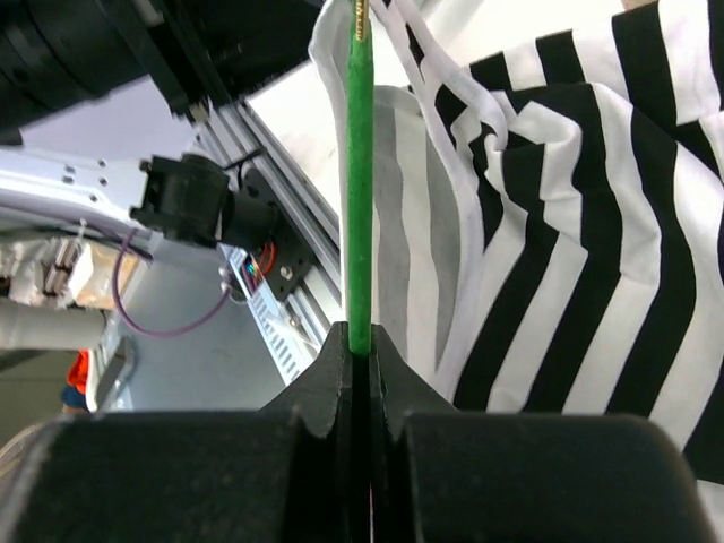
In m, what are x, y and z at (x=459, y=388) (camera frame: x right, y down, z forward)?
(0.058, 0.070, 0.276)

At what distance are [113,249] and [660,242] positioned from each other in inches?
31.99

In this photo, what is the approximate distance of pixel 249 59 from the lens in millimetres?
229

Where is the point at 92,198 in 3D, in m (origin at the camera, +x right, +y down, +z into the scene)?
(-0.260, -0.074, 0.415)

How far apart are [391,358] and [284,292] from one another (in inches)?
15.32

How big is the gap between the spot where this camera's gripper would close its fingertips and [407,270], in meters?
0.090

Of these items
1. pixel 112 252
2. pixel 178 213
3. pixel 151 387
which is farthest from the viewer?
pixel 112 252

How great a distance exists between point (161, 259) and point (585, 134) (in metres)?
0.695

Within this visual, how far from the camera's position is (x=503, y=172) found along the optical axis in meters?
0.251

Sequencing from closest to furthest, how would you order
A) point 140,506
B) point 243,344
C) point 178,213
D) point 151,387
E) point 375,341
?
point 140,506 → point 375,341 → point 178,213 → point 243,344 → point 151,387

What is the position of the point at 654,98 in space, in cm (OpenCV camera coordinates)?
(14.9, -9.2, 22.7)

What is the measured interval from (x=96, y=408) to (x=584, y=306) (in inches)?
35.03

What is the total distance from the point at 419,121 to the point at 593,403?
18.3 cm

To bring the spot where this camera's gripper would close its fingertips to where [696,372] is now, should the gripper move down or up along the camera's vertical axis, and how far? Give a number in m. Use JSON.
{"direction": "down", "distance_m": 0.027}

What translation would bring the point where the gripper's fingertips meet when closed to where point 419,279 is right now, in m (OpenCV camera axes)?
(0.030, -0.017, 0.088)

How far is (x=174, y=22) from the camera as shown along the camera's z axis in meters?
0.194

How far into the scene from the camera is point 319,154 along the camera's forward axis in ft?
1.644

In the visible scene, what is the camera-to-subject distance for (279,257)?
505 millimetres

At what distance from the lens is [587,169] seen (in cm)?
23.6

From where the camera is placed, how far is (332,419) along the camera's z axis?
73mm

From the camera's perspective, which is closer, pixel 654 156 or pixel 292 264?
pixel 654 156

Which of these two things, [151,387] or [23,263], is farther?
[23,263]

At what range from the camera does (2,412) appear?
7.019 feet

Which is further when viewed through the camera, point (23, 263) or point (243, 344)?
point (23, 263)

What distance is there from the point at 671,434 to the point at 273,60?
0.277 m

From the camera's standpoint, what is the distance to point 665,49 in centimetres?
22.0

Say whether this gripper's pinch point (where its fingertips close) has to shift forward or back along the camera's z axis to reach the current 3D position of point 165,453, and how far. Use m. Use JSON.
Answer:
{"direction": "back", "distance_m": 0.117}
